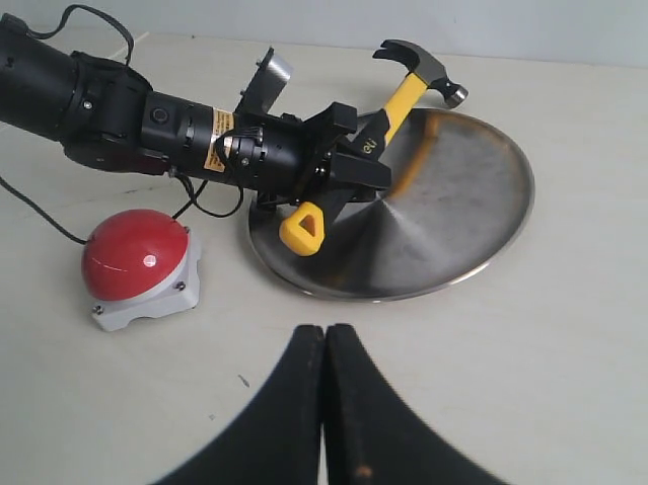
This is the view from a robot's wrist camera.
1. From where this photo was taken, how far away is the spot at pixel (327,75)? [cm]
64.4cm
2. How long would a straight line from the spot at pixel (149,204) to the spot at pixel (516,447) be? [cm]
41.7cm
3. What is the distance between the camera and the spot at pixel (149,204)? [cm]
53.9cm
